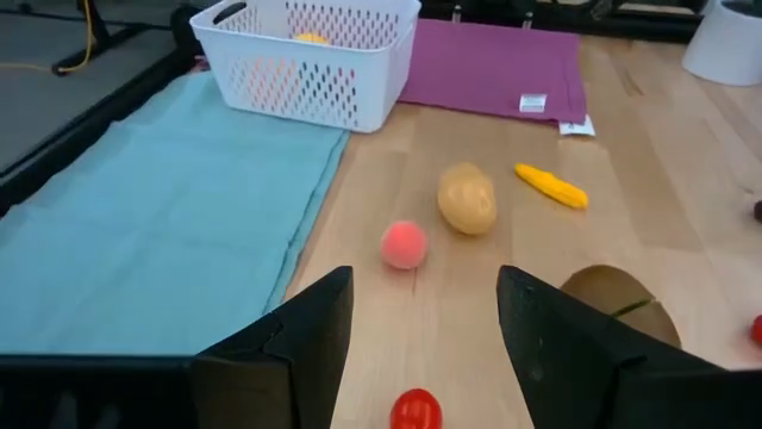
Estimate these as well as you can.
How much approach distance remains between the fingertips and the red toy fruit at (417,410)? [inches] 1.7
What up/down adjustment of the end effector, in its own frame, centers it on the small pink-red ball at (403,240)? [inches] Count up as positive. -1.7
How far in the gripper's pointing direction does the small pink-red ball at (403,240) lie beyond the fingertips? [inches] 5.2
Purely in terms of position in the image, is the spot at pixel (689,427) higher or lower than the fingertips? lower
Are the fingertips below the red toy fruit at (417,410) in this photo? no
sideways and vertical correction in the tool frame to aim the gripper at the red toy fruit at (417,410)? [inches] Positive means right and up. 0.2, -3.6
